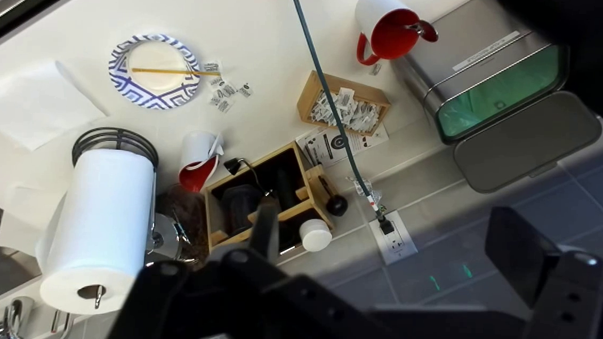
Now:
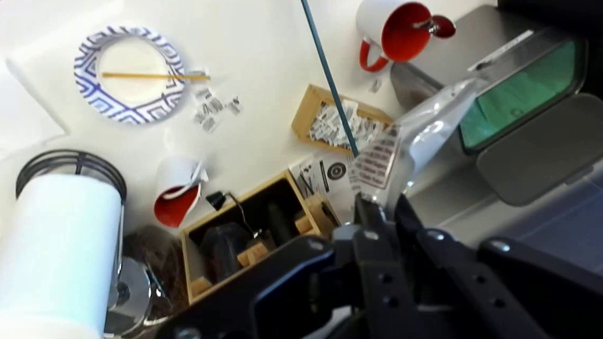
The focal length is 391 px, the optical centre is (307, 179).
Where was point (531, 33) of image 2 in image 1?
[517, 34]
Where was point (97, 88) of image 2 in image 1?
[128, 82]
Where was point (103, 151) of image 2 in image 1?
[137, 128]
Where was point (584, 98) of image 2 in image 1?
[563, 96]
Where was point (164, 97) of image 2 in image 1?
[183, 87]
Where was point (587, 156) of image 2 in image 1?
[552, 154]
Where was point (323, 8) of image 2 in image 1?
[323, 4]
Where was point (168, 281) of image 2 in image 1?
[194, 230]
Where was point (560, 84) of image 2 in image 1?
[545, 80]
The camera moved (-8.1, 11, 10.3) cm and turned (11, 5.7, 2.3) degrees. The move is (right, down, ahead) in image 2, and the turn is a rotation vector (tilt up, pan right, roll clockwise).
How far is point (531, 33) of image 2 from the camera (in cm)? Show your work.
In image 1: (517, 34)
Lens distortion: small
With the camera's turn undone = (517, 34) rotated by (-11, -5.7, -2.3) degrees = (456, 112)
Disparity in y = 112 - 33 = 79 px
Pixels from centre = 112 - 179 = -67 px
Depth = (focal length × move down - pixels from centre × move ahead) / disparity = (391 × 11 - (-67) × 10.3) / 79 = (4301 - (-690.1)) / 79 = 4991.1 / 79 = 63.2 cm
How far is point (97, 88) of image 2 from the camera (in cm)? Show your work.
In image 1: (128, 82)
Lens distortion: small
With the camera's turn undone = (128, 82) rotated by (-11, -5.7, -2.3) degrees = (82, 164)
Disparity in y = 164 - 88 = 76 px
Pixels from centre = 164 - 179 = -15 px
Depth = (focal length × move down - pixels from centre × move ahead) / disparity = (391 × 11 - (-15) × 10.3) / 76 = (4301 - (-154.5)) / 76 = 4455.5 / 76 = 58.6 cm
